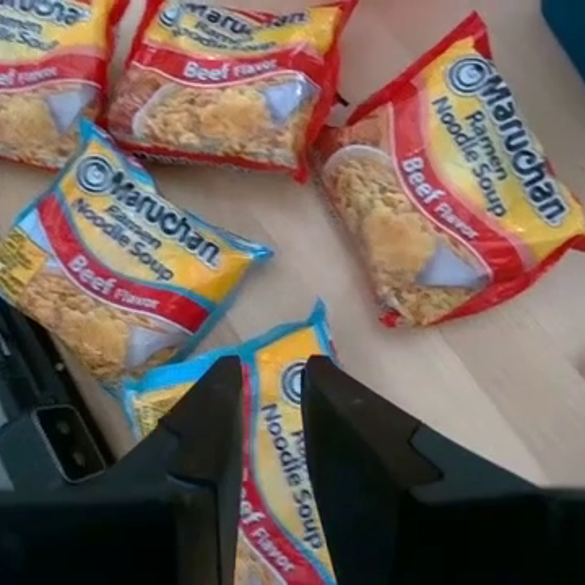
From the camera, how far is the packet at pixel x=457, y=212? Use a full sentence.
Relative to the camera, the packet at pixel x=457, y=212 sits at a depth of 259 mm.
how wide would u say the packet at pixel x=457, y=212 is
Use a full sentence.
Measured across, the packet at pixel x=457, y=212 comes to 101 mm.
